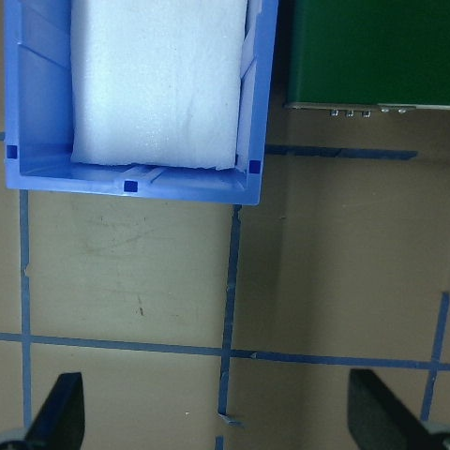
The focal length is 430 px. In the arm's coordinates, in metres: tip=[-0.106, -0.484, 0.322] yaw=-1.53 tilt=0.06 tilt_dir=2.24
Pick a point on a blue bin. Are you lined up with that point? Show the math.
Blue bin: at (39, 121)
Spot straight below the gripper: (206, 233)
Offset right in the image ≈ -0.141 m
Offset up in the image ≈ 0.118 m
Image right, in the arm's axes = (cos(yaw), sin(yaw)) = (cos(-1.53), sin(-1.53)) = (0.041, -0.999)
Image up, in the arm's axes = (-sin(yaw), cos(yaw)) = (0.999, 0.041)
Move = offset right × image right + offset up × image up = -0.141 × (0.041, -0.999) + 0.118 × (0.999, 0.041) = (0.112, 0.146) m
Goal = tip + move = (-0.106, -0.484) + (0.112, 0.146) = (0.006, -0.338) m
Distance to move = √(0.112² + 0.146²) = 0.184 m
Lined up (within 0.02 m)? 0.184 ≥ 0.02, so no
